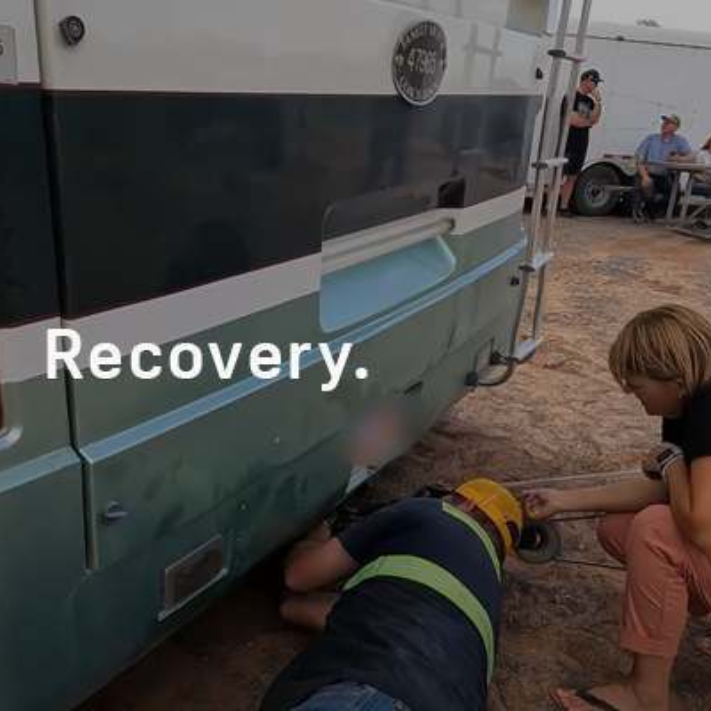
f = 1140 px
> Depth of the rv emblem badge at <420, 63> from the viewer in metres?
2.96 metres
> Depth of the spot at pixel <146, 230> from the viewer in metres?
2.26 metres
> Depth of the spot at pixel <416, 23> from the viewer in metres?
2.91 metres
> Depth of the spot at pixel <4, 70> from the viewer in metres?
1.95 metres
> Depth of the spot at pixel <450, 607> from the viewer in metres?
2.62 metres
